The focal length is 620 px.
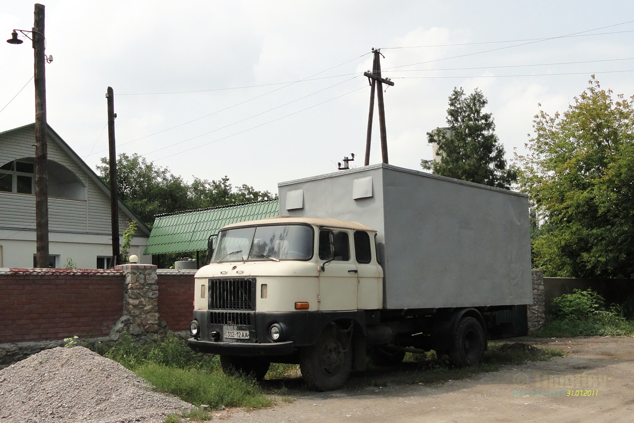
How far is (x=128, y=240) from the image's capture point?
19828 mm

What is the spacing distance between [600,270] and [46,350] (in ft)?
56.8

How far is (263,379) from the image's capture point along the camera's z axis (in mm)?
10250

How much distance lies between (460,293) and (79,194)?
15.6 m

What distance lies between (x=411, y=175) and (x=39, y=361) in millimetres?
6267

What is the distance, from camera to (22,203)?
19688mm

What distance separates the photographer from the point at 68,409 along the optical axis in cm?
726

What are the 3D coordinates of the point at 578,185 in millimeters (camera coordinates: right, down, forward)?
(8999, -883, 21375)

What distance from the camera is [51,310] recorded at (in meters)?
9.91

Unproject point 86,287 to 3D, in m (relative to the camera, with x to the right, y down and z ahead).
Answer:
(-3.87, 1.27, 10.43)

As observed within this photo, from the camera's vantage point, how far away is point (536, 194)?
2325cm

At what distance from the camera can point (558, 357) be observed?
12648 mm

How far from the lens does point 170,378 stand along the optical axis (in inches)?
330

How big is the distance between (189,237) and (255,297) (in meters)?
12.2

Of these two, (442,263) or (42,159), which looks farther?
(42,159)

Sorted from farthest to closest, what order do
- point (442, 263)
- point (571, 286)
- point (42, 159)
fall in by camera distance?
point (571, 286) → point (42, 159) → point (442, 263)

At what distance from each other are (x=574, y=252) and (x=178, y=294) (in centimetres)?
1484

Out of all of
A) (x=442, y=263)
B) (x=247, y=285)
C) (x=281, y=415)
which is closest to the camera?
(x=281, y=415)

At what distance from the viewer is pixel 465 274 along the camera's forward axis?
37.0ft

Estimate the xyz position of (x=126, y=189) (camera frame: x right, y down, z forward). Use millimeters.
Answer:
(-13121, -1510, 42750)

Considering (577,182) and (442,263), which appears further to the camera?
(577,182)

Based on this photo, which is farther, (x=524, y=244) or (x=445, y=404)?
(x=524, y=244)

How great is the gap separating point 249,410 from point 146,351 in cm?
354
